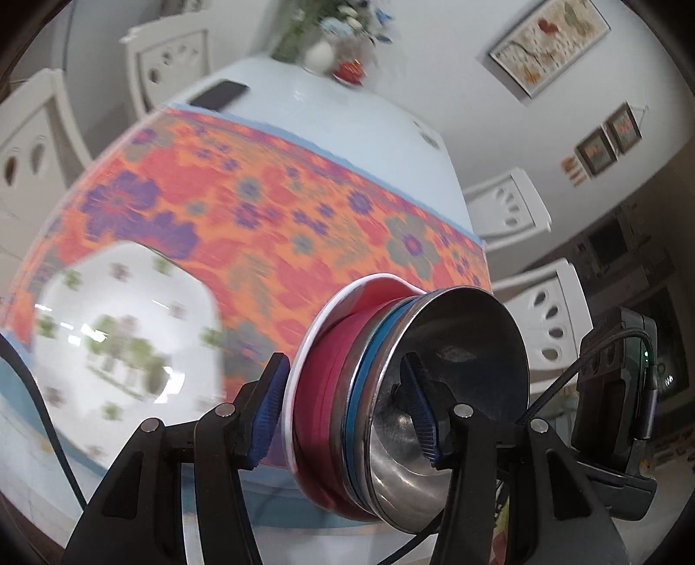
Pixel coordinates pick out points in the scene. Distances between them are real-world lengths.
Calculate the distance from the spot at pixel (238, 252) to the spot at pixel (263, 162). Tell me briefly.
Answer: 17.3 cm
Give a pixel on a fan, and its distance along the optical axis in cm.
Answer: I can't tell, because I don't see any fan.
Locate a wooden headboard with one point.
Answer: This image doesn't seem to have a wooden headboard in it.
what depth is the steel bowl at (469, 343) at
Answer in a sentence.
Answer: It's 14.9 cm away.
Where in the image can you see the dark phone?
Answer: (219, 93)
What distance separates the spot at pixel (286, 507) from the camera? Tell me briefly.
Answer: About 19.4 cm from the camera.
